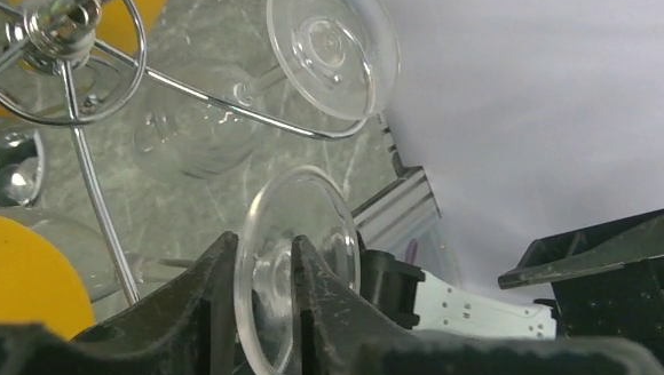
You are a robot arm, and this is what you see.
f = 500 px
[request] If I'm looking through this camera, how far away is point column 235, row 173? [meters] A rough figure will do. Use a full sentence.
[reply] Point column 235, row 173 has a depth from the camera of 0.56 meters.
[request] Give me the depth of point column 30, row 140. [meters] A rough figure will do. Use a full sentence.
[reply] Point column 30, row 140 appears at a camera distance of 0.39 meters.
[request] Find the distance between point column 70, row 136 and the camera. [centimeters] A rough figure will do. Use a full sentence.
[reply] Looking through the camera, point column 70, row 136 is about 43 centimeters away.
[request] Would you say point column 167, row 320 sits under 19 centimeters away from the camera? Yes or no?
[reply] yes
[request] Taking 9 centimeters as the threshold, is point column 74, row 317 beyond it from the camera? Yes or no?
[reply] yes
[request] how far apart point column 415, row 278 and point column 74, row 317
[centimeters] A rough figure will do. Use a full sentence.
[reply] The vector from point column 415, row 278 to point column 74, row 317 has a length of 43 centimeters.
